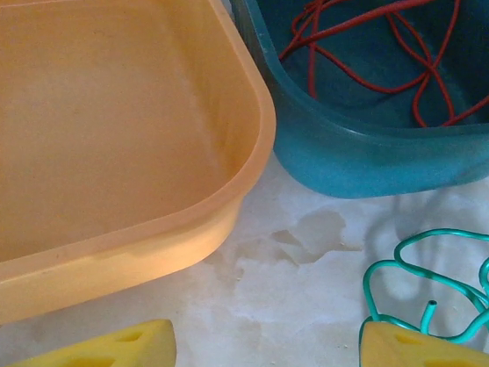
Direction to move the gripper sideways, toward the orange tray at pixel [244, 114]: left.
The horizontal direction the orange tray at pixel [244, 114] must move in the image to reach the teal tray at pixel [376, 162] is right.
